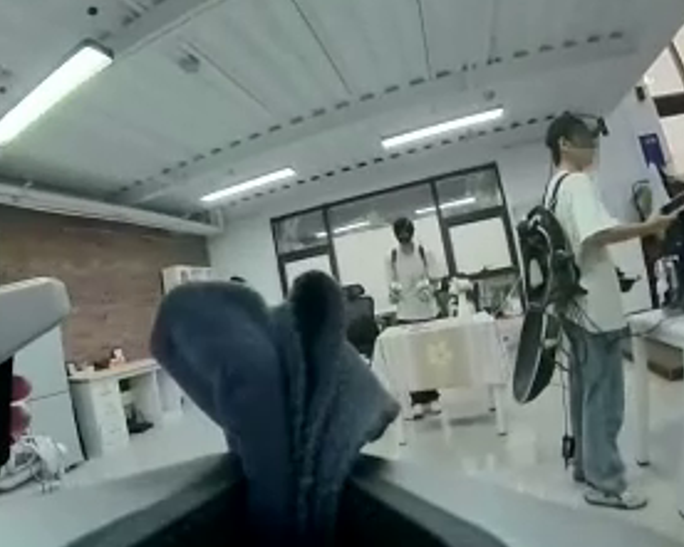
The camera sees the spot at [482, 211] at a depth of 506 cm.
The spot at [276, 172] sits 399 cm from the camera.
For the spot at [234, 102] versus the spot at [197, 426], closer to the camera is the spot at [234, 102].
